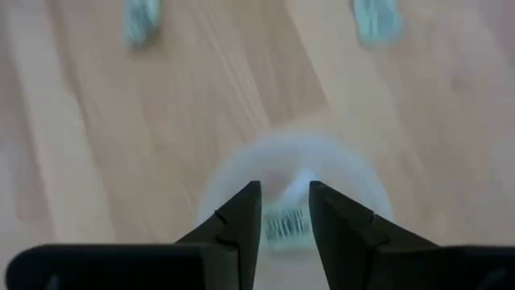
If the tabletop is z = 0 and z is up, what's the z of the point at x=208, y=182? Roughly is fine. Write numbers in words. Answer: zero millimetres
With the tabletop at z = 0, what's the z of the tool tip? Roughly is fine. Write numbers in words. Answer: ninety-five millimetres
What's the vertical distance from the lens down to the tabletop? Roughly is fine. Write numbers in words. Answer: two hundred six millimetres
